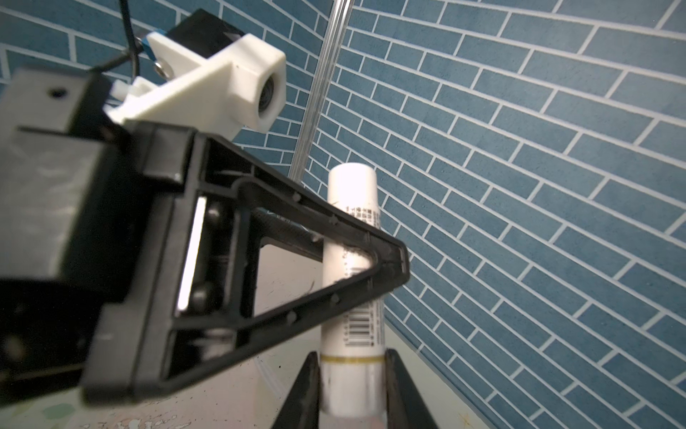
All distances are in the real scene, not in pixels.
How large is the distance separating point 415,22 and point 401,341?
664mm

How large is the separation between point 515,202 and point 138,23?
692 mm

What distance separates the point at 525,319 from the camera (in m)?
0.450

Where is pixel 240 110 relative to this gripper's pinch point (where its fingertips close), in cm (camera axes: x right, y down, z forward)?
(-5.2, -10.3, 2.4)

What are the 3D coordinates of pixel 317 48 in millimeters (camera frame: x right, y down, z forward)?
(-82, -430, 630)

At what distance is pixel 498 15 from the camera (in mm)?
428

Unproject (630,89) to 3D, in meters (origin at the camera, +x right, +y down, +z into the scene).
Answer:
(0.398, -0.180, 0.342)

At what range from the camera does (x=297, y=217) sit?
8.5cm

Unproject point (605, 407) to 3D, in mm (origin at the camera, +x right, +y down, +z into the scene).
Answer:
(420, 279, 393)

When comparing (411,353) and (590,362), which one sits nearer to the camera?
(590,362)

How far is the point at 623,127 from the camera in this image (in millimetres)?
350

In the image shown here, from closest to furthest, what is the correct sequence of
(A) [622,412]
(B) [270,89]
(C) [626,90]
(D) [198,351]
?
(D) [198,351], (B) [270,89], (C) [626,90], (A) [622,412]

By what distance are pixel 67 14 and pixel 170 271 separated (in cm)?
52.7

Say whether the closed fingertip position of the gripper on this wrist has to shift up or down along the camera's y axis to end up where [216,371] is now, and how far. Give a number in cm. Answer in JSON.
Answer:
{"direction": "up", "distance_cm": 1.8}

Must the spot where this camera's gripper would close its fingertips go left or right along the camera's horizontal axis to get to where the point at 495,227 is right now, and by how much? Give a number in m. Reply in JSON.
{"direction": "right", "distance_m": 0.283}

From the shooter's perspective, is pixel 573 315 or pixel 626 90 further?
pixel 573 315

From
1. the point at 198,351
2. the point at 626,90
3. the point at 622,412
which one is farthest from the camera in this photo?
the point at 622,412

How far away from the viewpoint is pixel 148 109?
85 millimetres

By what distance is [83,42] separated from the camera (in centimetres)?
35.8

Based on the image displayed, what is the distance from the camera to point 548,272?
421 mm

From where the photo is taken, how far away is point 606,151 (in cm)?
36.3

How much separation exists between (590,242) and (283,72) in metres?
0.501

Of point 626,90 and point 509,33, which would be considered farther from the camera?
point 509,33

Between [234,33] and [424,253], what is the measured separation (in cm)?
52.1

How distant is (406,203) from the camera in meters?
0.573

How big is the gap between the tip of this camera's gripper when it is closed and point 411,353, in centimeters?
52.9

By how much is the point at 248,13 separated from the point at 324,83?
0.234 metres
